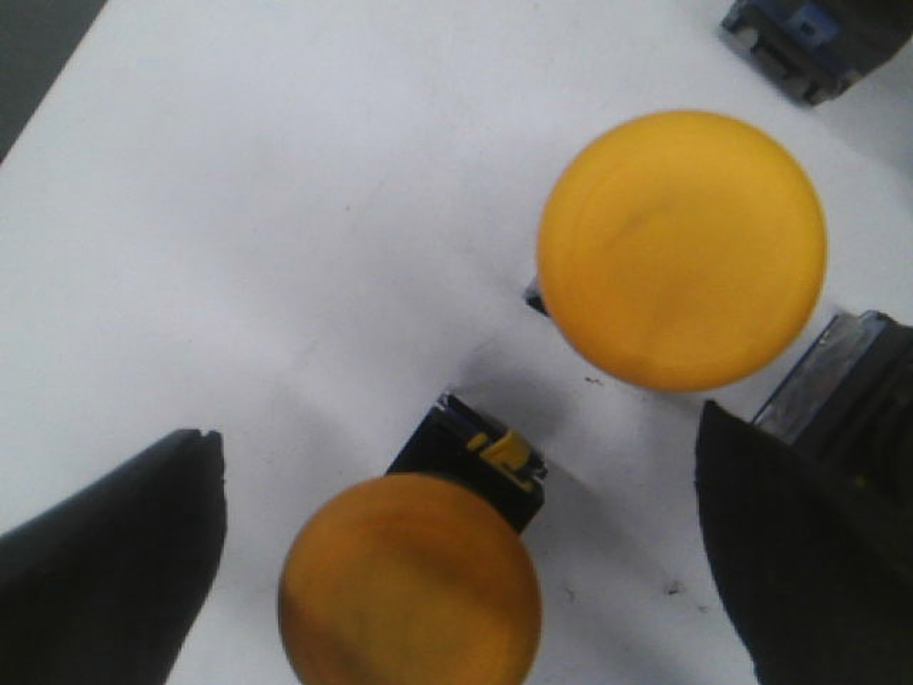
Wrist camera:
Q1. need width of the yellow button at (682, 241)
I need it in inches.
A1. The physical width of the yellow button at (682, 241) comes out to 1.5in.

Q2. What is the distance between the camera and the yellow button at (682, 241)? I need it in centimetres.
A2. The camera is separated from the yellow button at (682, 241) by 9.5cm.

